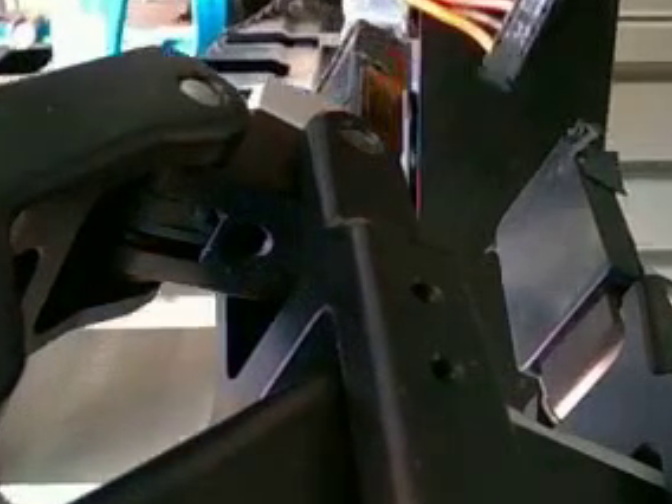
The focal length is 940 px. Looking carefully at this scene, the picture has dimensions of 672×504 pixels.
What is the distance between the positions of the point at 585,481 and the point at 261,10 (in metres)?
0.23

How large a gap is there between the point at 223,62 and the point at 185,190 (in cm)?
15.3

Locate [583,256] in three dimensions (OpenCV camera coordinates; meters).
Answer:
(0.035, 0.001, 0.133)

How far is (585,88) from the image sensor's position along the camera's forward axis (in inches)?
6.67

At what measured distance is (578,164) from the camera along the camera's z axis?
14.8 cm

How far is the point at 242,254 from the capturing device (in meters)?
0.12

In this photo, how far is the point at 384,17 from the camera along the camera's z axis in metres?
0.17

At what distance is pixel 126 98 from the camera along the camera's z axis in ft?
0.34

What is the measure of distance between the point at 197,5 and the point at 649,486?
6.59 inches

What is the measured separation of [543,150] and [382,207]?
77 millimetres

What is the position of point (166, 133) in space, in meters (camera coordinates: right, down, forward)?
(-0.018, -0.013, 0.102)

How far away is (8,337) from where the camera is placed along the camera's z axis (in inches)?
2.85

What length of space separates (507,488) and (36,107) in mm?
59

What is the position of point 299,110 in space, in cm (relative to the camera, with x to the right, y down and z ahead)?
(-0.5, -1.9, 12.6)

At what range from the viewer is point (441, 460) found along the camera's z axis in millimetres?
74

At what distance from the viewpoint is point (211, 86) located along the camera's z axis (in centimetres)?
11.3

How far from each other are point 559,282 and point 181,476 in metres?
0.08

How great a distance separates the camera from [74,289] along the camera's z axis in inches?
4.33

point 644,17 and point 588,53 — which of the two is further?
point 644,17
